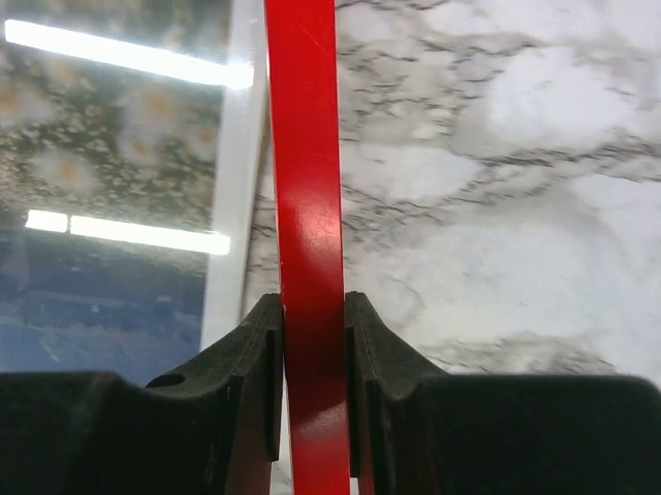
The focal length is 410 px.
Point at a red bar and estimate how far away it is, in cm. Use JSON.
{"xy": [300, 25], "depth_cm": 11.4}
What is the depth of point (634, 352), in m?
0.225
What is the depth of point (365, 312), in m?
0.117
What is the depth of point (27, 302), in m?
0.186
